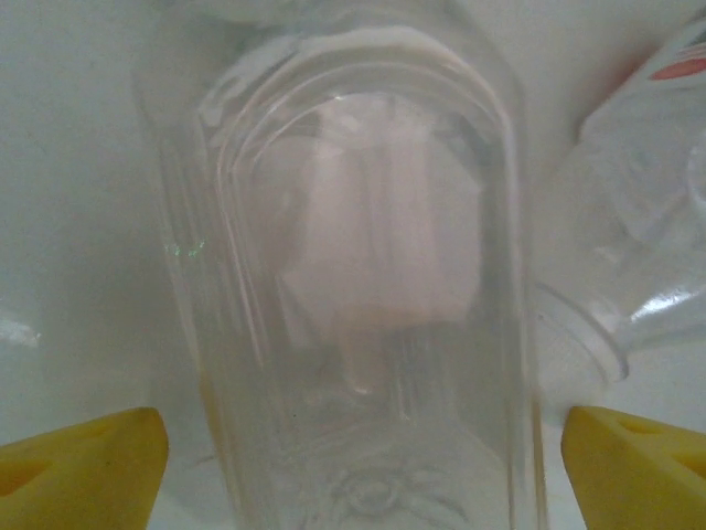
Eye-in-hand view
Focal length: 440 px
How far is point (258, 410) away from point (331, 457)? Answer in cm. Tell me briefly. The vector from point (258, 410) to point (331, 457) has a length of 2.8 centimetres.
Kindly provide the distance between point (685, 434) and point (177, 290). Answer in cm. Tell me briefly. As the crow flies, point (685, 434) to point (177, 290) is 10.6 centimetres.
If I'm looking through this camera, how far away is point (177, 290)? Answer in cm. Tell me briefly. In this image, the depth of point (177, 290) is roughly 10.3 centimetres.
